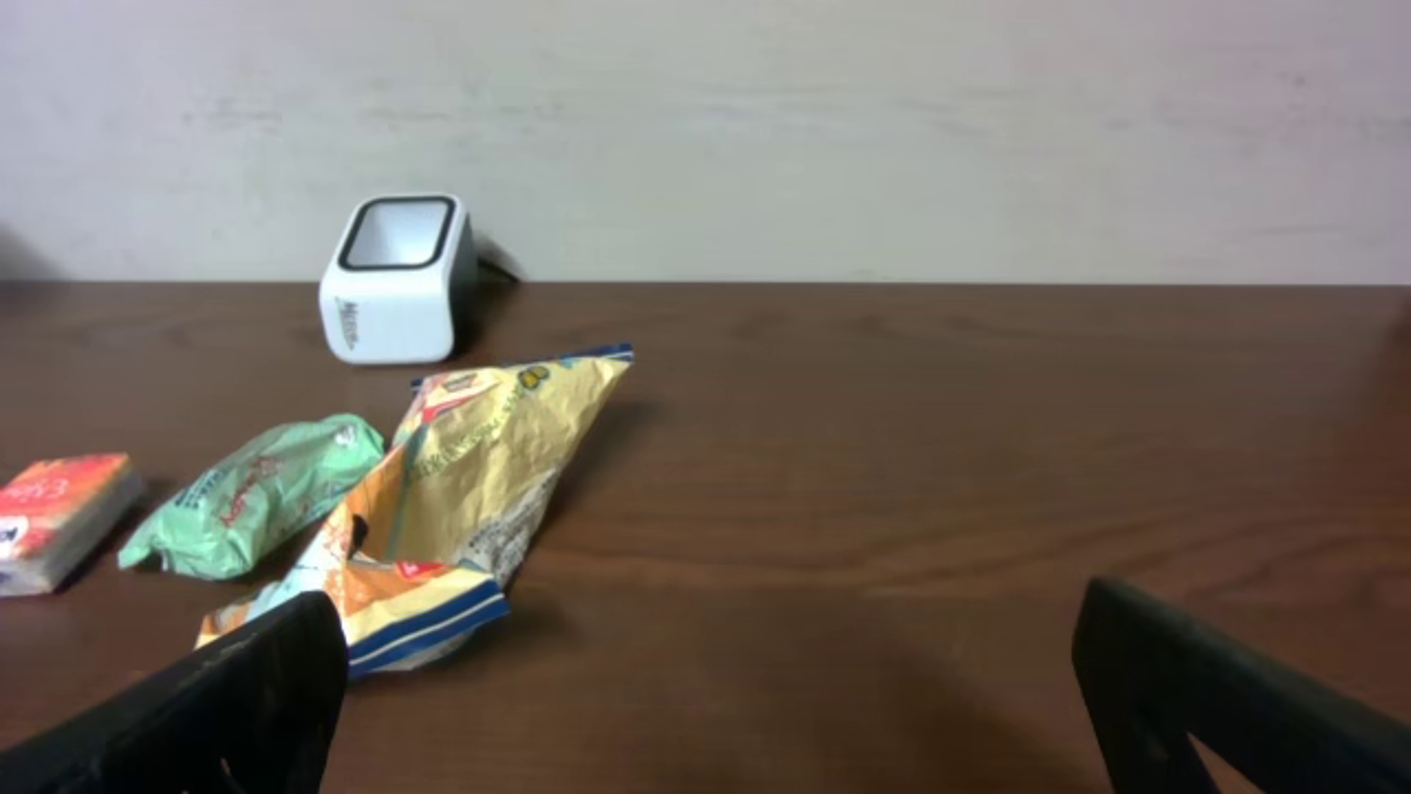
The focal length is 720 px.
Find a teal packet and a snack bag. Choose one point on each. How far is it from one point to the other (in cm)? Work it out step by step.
Teal packet: at (292, 473), depth ≈ 34.7 cm
Snack bag: at (437, 510), depth ≈ 32.4 cm
Difference across the image ≈ 8.2 cm
Depth difference = 34.7 − 32.4 = 2.3 cm
Distance = √(difference across the image² + depth difference²) = √(8.2² + 2.3²) = 8.5 cm
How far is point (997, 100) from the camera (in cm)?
52.8
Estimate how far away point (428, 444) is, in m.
0.328
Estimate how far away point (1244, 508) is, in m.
0.348
